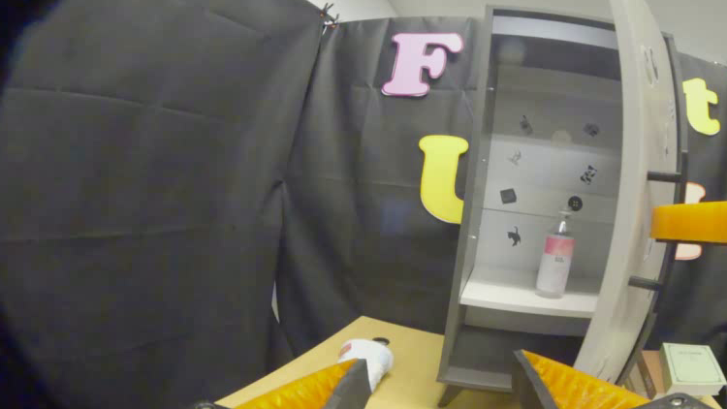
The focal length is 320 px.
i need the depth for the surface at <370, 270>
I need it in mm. About 1086 millimeters
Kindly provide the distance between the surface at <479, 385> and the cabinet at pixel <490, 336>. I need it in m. About 0.224 meters
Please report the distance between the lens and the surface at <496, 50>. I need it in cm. About 60.7 centimeters
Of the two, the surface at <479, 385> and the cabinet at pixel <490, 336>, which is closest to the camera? The surface at <479, 385>
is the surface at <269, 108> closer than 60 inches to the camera Yes
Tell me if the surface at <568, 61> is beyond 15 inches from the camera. Yes
